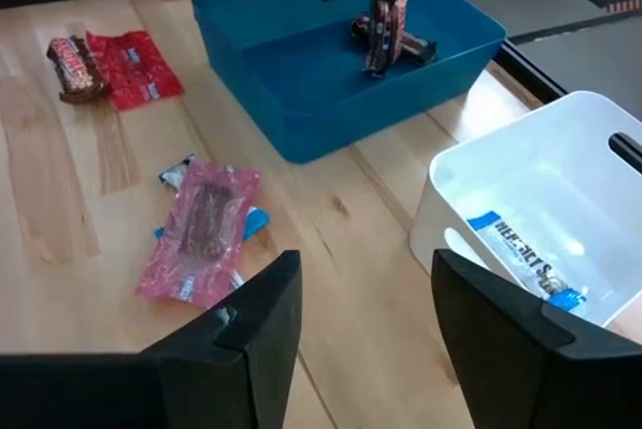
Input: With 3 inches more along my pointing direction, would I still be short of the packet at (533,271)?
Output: Yep
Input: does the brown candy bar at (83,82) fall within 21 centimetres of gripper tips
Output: Nope
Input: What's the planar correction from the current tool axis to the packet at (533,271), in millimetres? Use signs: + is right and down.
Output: +131, +95
